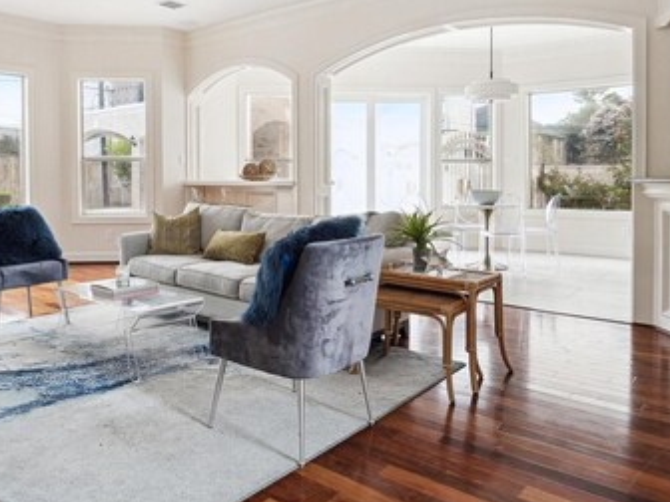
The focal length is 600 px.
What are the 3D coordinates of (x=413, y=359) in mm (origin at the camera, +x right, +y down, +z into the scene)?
(476, 664, 3869)

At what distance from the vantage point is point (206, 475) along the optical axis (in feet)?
7.93

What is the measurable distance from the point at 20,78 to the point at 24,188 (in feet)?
4.40

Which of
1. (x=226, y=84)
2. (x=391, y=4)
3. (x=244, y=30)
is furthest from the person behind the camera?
(x=226, y=84)

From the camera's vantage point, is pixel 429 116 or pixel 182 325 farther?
pixel 429 116

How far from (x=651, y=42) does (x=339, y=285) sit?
3312 mm

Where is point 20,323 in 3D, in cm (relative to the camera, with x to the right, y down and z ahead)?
(-245, 56, 452)

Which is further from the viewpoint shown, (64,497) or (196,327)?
(196,327)

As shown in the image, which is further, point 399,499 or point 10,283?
point 10,283

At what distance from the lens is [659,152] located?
4439 mm

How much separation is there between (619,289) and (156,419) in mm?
4839

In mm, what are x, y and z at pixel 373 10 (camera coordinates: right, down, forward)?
(380, -2429, 5842)

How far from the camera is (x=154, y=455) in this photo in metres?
2.55

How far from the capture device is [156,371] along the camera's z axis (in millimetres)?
3554

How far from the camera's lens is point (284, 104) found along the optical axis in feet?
27.8

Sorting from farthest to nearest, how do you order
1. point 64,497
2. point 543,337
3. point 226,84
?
point 226,84, point 543,337, point 64,497

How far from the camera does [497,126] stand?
9.01m

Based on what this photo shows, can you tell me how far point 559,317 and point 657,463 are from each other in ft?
8.00

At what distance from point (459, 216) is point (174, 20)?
16.0 feet

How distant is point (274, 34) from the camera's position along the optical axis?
6.67m

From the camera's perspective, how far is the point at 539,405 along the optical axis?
321 centimetres

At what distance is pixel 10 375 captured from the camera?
11.3 ft

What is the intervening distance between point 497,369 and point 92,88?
240 inches
